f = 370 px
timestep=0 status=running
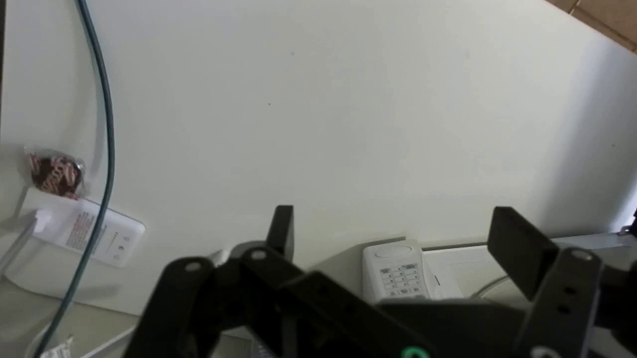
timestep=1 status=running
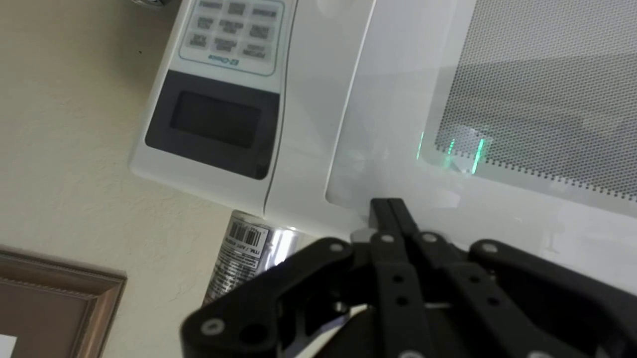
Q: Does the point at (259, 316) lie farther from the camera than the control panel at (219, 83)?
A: No.
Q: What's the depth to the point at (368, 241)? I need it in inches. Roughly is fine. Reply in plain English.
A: That's 5 in.
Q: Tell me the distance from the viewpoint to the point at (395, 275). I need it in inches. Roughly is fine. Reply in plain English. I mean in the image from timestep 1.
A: About 4 in.
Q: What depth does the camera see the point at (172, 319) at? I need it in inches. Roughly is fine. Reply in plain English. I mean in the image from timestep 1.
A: It's 21 in away.
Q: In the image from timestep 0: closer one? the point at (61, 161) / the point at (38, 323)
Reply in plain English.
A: The point at (61, 161), by the look of it.
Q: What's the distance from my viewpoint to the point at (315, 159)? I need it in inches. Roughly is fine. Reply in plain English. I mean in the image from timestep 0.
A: Approximately 24 in.
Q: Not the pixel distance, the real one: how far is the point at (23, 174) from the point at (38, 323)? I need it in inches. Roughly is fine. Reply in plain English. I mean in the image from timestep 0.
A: Roughly 11 in in a straight line.
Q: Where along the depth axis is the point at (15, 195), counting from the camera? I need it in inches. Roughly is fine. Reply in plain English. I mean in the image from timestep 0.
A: It's 24 in away.
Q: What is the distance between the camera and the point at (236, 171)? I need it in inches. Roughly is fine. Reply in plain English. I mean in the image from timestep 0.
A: Looks like 24 in.
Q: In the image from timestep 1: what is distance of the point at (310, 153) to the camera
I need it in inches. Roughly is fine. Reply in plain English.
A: Depth: 7 in.
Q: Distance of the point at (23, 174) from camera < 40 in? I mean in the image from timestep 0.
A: Yes.
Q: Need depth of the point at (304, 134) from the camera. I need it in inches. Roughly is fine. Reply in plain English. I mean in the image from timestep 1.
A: Around 7 in.
